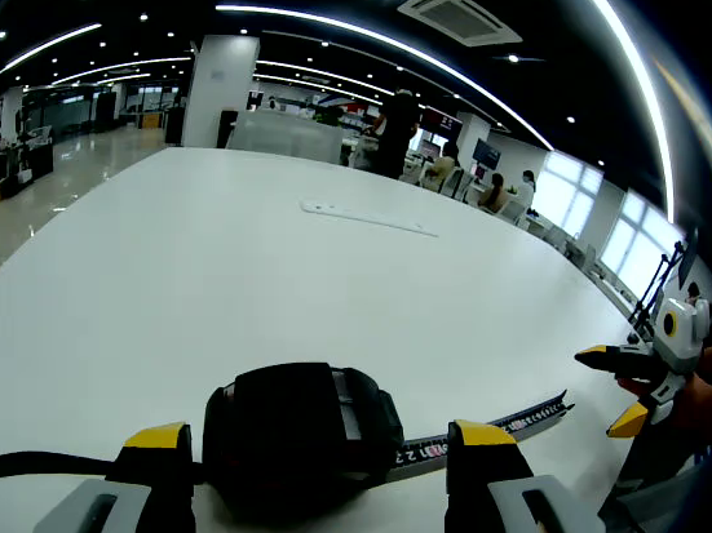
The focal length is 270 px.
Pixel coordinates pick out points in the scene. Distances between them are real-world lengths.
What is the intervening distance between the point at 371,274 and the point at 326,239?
90 mm

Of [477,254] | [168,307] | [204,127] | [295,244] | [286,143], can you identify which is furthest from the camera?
[204,127]

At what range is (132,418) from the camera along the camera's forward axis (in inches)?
4.10

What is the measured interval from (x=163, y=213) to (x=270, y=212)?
16.9cm

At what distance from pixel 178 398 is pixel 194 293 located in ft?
0.350

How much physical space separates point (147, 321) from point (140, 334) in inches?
0.59

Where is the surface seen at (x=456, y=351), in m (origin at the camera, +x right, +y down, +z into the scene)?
(0.103, 0.083, 0.253)

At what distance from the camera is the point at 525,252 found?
74.9 centimetres

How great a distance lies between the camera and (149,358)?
145 mm

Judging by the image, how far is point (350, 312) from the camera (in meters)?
0.258

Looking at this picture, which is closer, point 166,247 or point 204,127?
point 166,247

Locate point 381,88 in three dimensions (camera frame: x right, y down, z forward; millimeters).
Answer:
(700, -4301, 5564)

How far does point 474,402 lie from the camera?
0.201 m

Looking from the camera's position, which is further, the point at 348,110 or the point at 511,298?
the point at 348,110

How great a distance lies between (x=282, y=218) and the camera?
399 mm

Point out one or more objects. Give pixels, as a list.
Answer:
- black strap (52, 465)

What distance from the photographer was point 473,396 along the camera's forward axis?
8.12 inches

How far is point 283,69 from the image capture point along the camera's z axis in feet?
16.179
